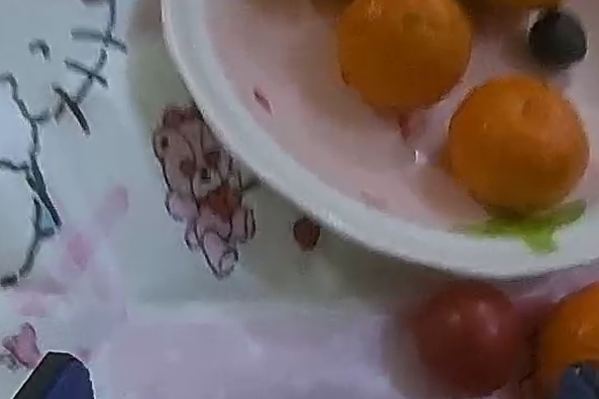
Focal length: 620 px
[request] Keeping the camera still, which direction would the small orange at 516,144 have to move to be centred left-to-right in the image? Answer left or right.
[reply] left
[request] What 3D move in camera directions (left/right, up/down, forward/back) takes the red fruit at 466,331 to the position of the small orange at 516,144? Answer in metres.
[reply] 0.018 m to the right, then 0.052 m up, then 0.013 m forward
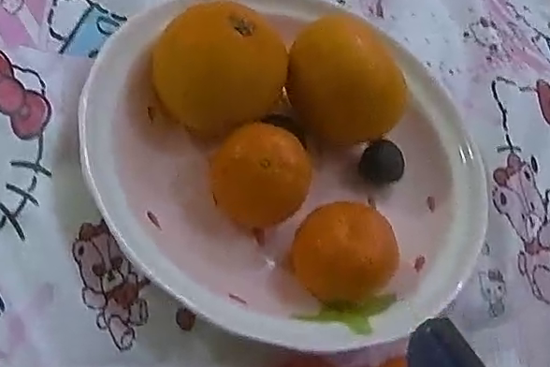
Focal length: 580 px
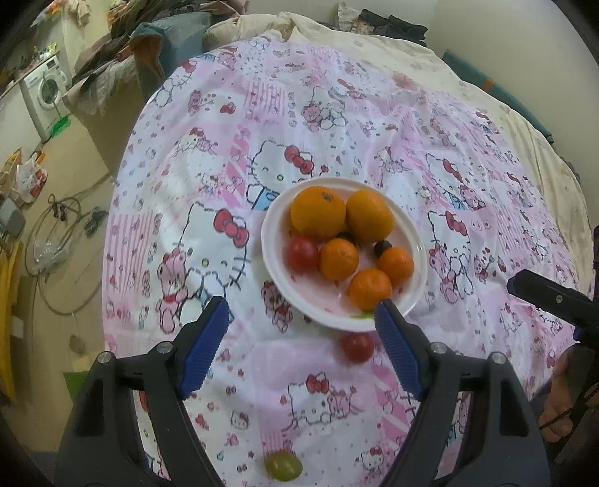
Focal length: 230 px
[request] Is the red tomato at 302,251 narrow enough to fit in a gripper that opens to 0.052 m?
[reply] yes
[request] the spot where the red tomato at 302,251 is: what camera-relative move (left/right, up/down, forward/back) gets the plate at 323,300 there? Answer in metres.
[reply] 0.021 m to the left, then 0.050 m up, then 0.004 m forward
